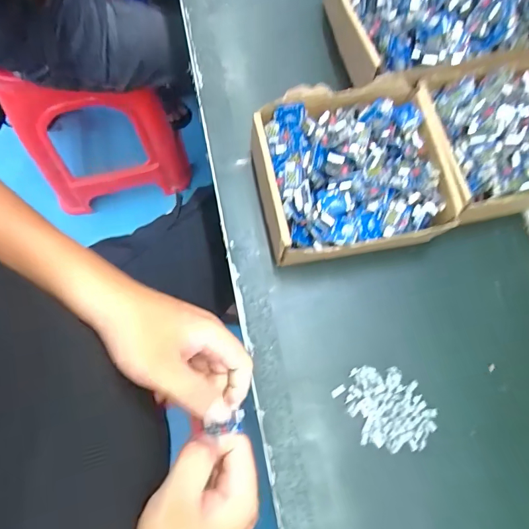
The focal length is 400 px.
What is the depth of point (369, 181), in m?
0.35
